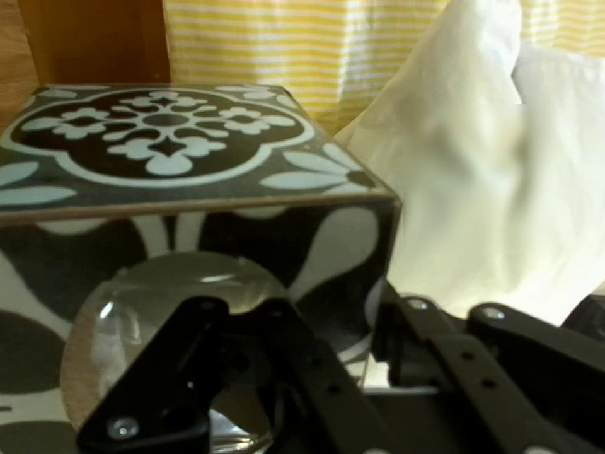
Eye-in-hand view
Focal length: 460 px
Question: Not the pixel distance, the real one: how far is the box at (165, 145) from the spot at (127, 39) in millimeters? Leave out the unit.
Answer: 111

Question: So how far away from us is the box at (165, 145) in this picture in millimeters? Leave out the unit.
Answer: 144

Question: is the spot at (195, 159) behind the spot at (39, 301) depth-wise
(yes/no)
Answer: yes

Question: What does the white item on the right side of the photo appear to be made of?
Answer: It appears to be made of soft fabric.

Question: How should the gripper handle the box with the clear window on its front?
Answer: It should grasp the box gently by its solid sides and avoid pressing on the clear window.

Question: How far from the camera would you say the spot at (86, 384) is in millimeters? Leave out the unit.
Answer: 128

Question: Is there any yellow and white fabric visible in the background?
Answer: Yes, there is.

